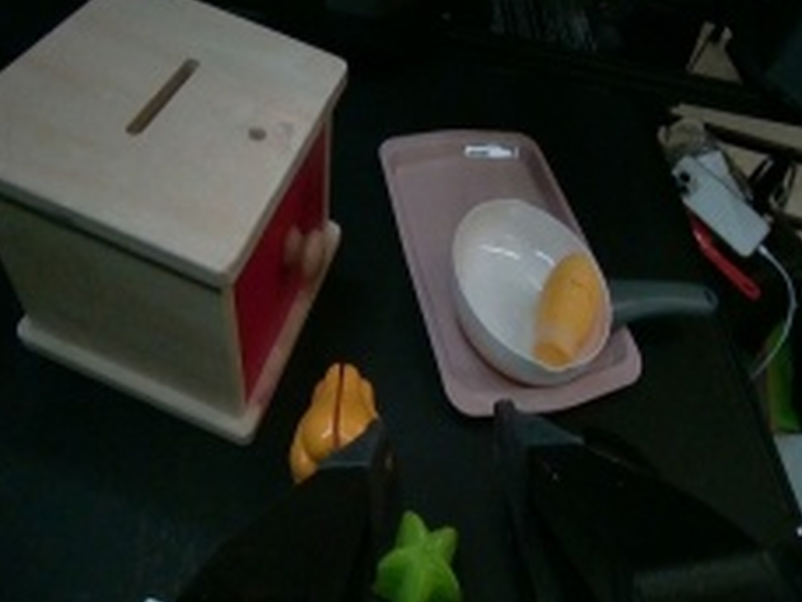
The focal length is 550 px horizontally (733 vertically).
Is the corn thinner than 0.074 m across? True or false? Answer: true
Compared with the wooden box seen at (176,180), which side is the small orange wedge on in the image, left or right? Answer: right
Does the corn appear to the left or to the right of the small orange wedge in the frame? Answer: right
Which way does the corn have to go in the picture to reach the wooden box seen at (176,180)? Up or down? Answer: up
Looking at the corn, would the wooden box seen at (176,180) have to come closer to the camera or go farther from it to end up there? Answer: farther
